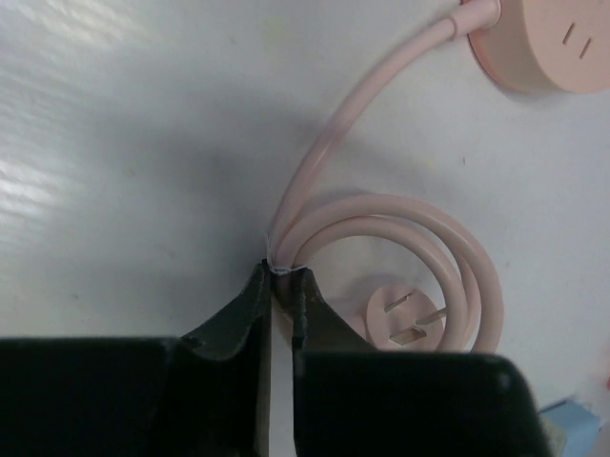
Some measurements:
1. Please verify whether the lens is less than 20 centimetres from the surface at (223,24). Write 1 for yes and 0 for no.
1
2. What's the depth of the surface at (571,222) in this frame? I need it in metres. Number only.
0.237
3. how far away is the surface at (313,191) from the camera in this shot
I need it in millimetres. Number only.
154
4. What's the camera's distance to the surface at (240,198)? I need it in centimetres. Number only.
14.3
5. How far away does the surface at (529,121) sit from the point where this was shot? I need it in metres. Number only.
0.191
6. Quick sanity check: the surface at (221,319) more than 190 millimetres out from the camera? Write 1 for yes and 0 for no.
0
